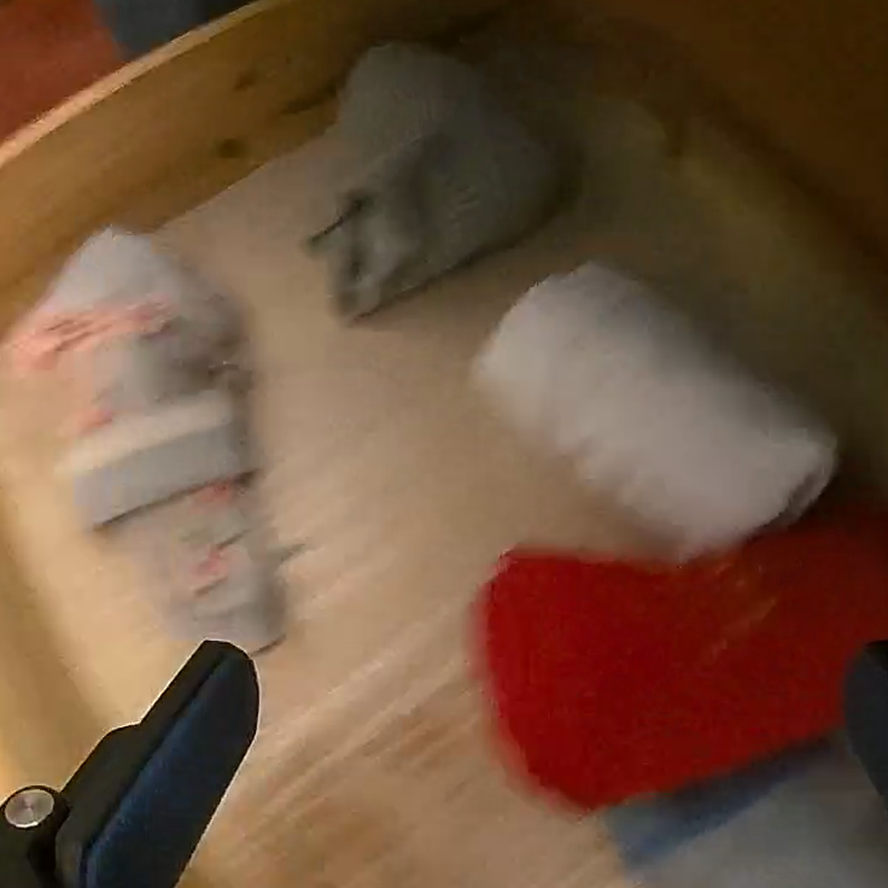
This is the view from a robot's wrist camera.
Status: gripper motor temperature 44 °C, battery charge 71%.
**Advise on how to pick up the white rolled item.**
Close the jaws gently across its narrower side, since it looks soft, and lift it straight up.

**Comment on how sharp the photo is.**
The photo is quite blurry, with streaks that suggest the camera was moving.

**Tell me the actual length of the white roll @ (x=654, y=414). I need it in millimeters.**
89

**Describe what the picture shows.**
A gripper is held over a wooden surface with a raised rim, on which lie a white roll, a bright red item, a dark grey bundle and a pale bundle with pinkish-red markings.

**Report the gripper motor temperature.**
The gripper motor temperature is 44 °C.

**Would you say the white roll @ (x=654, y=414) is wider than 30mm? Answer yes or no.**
Yes

